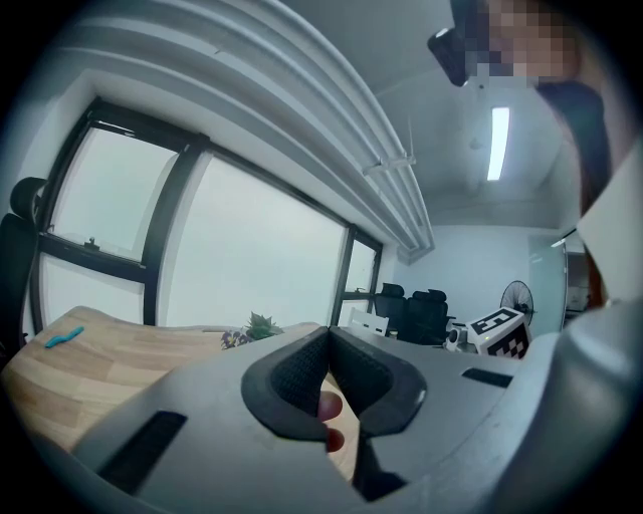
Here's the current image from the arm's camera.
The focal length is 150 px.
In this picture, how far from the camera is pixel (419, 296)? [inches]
88.5 inches or so.
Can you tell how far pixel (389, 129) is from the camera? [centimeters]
Looks like 70.5 centimeters.
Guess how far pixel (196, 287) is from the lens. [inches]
32.4 inches from the camera.
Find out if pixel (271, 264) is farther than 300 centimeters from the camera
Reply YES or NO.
NO
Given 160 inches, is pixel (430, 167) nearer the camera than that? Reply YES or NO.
YES
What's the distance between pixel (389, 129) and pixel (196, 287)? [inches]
Roughly 61.8 inches.
